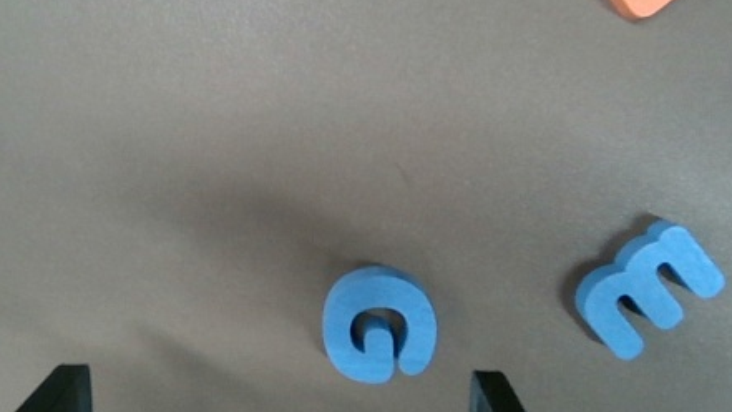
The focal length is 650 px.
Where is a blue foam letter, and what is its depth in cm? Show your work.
Location: (367, 289)
Edges: (379, 266), (379, 382)
Size in the image = 382 − 266 = 116 px
Real size ≈ 3.3 cm
Distance from the camera = focal length × real size ÷ size in the image = 650 × 3.3 ÷ 116 = 18.5 cm
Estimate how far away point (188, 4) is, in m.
0.173
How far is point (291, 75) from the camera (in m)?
0.176
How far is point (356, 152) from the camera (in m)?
0.179
